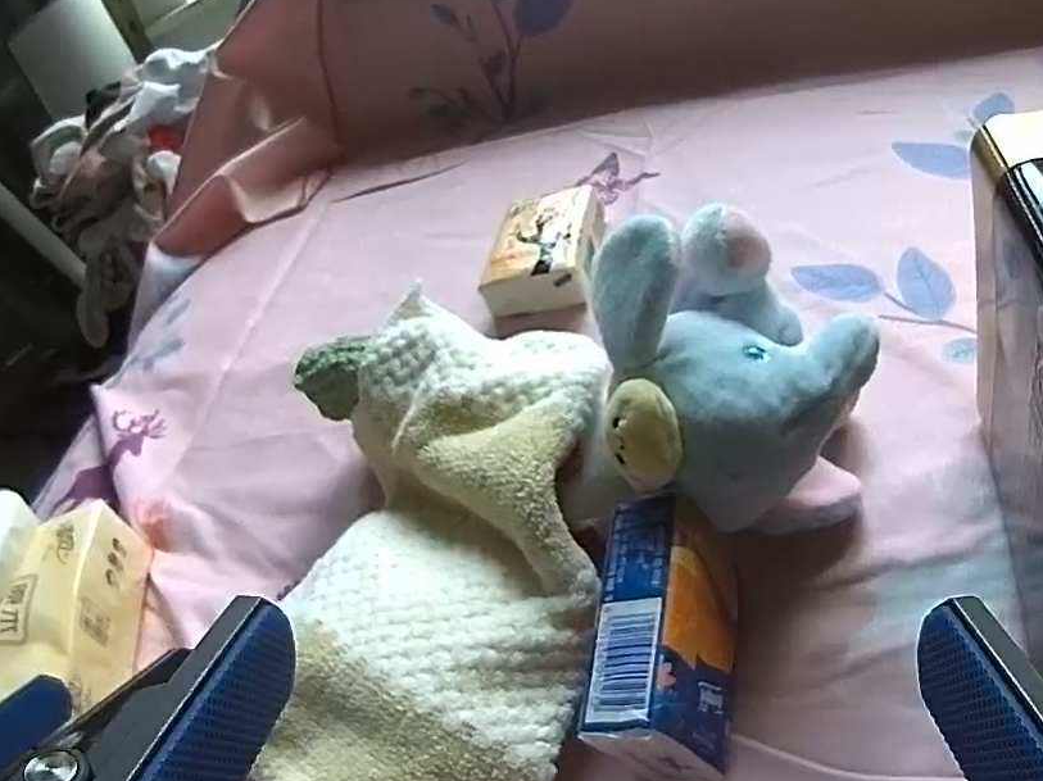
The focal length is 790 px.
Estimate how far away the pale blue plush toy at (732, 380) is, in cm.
24.1
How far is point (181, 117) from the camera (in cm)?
63.5
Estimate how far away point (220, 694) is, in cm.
9.0
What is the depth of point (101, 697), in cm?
26.9
